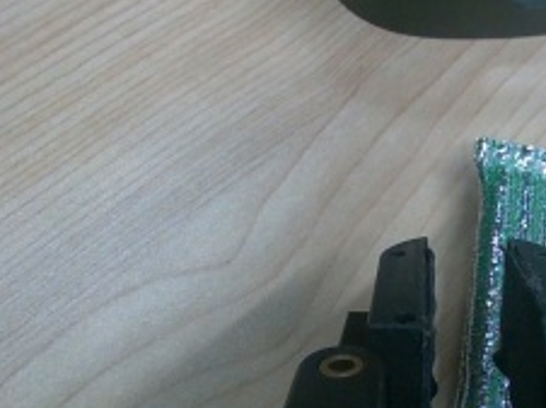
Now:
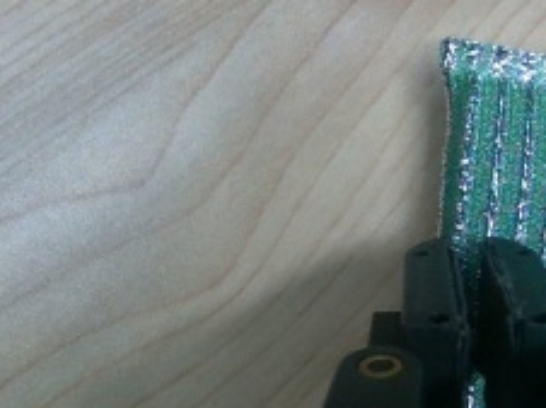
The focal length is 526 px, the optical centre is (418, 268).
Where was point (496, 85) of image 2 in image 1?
[521, 177]
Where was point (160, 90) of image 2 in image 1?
[246, 191]
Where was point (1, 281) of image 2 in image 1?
[121, 338]
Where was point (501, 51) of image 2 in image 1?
[525, 149]
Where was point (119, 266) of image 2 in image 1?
[208, 328]
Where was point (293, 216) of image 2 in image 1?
[345, 287]
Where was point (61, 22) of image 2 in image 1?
[178, 144]
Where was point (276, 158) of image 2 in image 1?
[333, 241]
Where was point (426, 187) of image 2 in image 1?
[456, 262]
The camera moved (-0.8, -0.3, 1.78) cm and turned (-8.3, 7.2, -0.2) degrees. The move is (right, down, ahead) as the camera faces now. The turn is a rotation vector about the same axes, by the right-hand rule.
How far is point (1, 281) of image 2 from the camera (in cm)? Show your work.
Same point in image 1: (121, 338)
Lens distortion: small
Corrected for the turn = (121, 338) rotated by (8.3, -7.2, 0.2) degrees = (30, 263)
Disparity in x = 30 - 1 = 29 px
Pixels from centre = 30 - 418 = -388 px
Depth = (focal length * move right - pixels from centre * move ahead) / disparity = (526 * (-0.8) - (-388) * 1.78) / 29 = (-420.8 - (-690.64)) / 29 = 269.84 / 29 = 9.3 cm
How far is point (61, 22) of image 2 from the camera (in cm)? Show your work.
Same point in image 1: (178, 144)
Lens distortion: small
Corrected for the turn = (178, 144) rotated by (8.3, -7.2, 0.2) degrees = (79, 47)
Disparity in y = 47 - 22 = 25 px
Pixels from centre = 47 - 268 = -221 px
Depth = (focal length * move down - pixels from centre * move ahead) / disparity = (526 * (-0.3) - (-221) * 1.78) / 25 = (-157.8 - (-393.38)) / 25 = 235.58 / 25 = 9.4 cm
